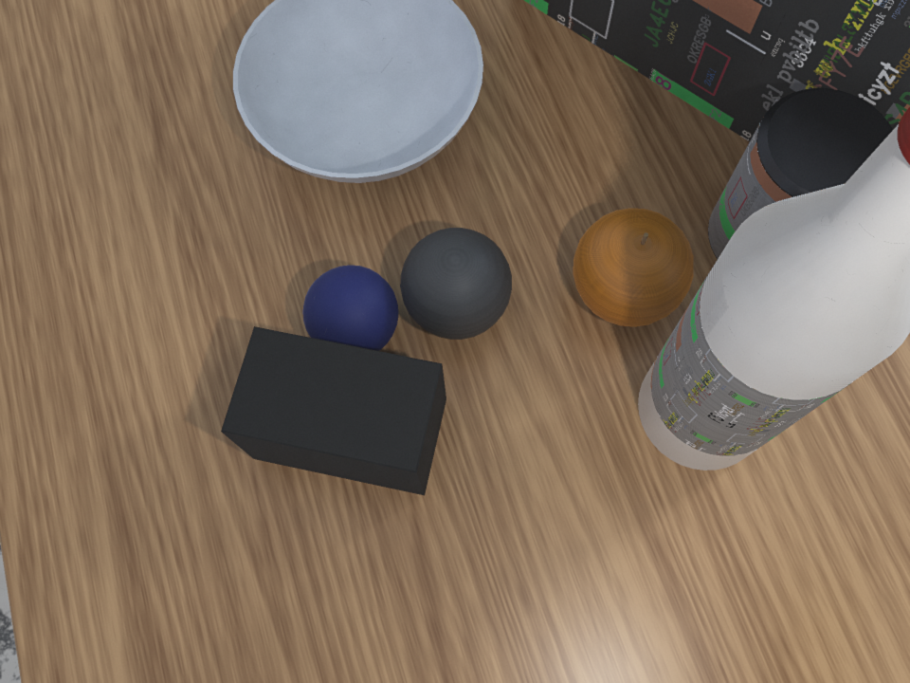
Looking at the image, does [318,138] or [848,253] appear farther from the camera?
[318,138]

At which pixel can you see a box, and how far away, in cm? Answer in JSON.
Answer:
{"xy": [337, 410], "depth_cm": 43.9}

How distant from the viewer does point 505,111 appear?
0.582 m

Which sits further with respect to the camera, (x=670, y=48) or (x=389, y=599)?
(x=670, y=48)

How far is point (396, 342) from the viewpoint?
1.725ft

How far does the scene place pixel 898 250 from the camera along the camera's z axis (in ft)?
0.887

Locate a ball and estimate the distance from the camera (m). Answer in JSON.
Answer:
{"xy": [456, 283], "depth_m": 0.469}

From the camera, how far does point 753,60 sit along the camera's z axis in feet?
1.671

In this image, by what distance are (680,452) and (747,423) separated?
8.7cm

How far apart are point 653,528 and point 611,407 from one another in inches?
2.94

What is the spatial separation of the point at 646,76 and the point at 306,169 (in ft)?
0.817

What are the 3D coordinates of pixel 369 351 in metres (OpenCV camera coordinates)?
(-0.046, 0.005, 0.450)

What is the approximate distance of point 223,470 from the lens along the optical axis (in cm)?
50.1

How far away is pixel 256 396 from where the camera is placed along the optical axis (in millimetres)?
443

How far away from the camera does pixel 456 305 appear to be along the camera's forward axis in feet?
1.548

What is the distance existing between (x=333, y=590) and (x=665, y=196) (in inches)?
12.80

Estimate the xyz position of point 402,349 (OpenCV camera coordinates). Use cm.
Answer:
(-3.3, 0.5, 52.4)

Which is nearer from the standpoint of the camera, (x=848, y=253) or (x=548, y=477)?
(x=848, y=253)

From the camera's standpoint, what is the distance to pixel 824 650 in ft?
1.504
